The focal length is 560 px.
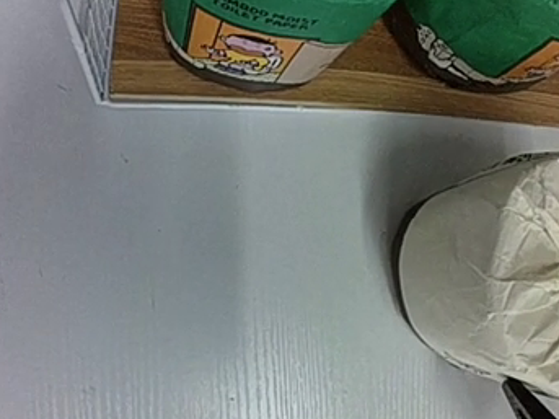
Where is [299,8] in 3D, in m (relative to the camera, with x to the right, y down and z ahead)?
(0.007, -0.073, 0.192)

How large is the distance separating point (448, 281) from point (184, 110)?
165 millimetres

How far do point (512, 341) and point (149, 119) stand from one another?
21.2cm

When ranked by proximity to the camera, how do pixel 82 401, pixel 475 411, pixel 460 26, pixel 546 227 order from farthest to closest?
pixel 475 411 > pixel 82 401 > pixel 460 26 > pixel 546 227

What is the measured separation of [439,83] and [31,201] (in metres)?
0.239

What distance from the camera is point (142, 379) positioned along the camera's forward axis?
0.910ft

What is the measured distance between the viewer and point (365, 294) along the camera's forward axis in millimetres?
303

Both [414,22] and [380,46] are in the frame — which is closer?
[414,22]

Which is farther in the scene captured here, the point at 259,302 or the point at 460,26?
the point at 259,302

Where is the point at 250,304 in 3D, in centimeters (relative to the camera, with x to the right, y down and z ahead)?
(-1.6, 5.0, 29.2)

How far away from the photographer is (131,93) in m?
0.282

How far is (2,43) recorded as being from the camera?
0.283 m

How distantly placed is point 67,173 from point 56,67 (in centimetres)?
6.1

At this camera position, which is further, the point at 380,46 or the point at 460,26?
the point at 380,46

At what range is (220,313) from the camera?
0.946ft

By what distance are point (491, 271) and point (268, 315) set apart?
12.9cm

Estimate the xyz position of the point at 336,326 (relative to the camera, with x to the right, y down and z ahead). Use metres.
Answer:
(0.031, 0.064, 0.298)

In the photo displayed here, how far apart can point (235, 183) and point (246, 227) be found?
0.080 ft

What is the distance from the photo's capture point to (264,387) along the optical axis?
0.945 feet

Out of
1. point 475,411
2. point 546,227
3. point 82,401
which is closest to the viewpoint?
point 546,227

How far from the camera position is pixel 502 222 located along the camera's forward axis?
20.6cm

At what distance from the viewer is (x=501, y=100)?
320 mm

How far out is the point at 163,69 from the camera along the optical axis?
285 millimetres
